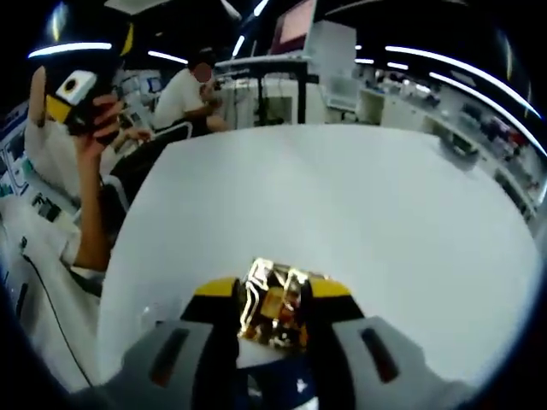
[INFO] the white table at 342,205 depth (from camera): 190 millimetres
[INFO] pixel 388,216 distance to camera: 176 millimetres
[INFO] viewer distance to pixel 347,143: 330 millimetres
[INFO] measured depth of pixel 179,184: 220 millimetres
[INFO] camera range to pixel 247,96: 1436 millimetres
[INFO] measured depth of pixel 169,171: 250 millimetres
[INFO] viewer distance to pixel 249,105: 1507 millimetres
